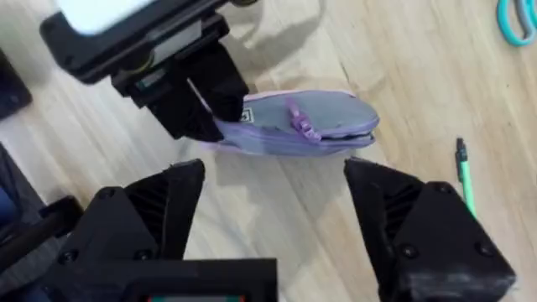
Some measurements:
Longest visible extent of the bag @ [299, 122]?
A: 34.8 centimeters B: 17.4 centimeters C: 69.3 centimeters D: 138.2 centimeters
B
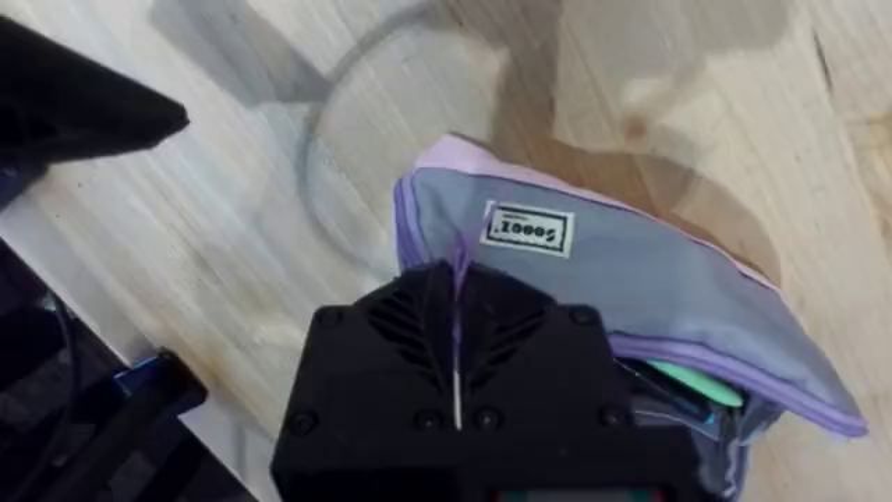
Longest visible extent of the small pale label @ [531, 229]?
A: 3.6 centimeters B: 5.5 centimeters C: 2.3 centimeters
A
